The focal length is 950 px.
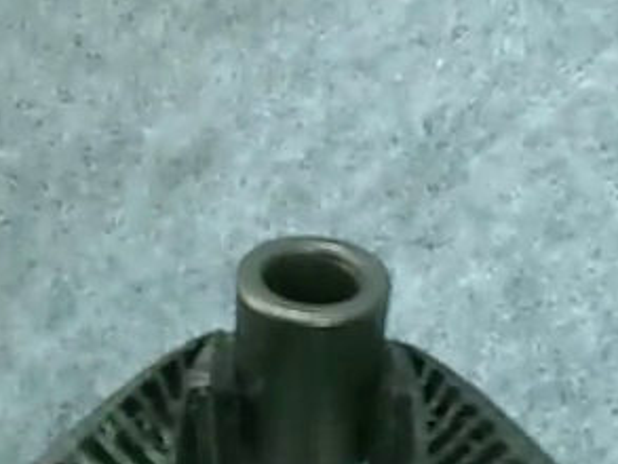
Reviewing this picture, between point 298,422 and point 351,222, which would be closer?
point 298,422

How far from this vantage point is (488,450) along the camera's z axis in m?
0.103

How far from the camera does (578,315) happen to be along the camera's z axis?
6.24 inches

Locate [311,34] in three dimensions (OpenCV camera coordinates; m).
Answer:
(0.000, -0.040, 0.189)

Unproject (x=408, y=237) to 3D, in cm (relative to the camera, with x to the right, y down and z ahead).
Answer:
(1.8, 0.1, 17.4)

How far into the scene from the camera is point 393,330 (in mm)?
172

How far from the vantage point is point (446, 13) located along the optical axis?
0.178 metres

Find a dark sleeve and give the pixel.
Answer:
(309, 308)

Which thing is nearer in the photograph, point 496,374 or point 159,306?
point 496,374

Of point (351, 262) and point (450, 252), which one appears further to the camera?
point (450, 252)

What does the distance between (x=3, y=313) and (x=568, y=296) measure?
0.120 meters

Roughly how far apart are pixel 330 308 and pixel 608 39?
87 mm

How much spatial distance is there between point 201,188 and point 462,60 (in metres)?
0.059

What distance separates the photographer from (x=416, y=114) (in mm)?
177

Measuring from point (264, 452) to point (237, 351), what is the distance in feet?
0.042

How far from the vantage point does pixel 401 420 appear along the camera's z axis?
4.47 inches

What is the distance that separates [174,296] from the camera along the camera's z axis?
192 millimetres

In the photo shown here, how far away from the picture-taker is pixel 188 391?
0.367 feet
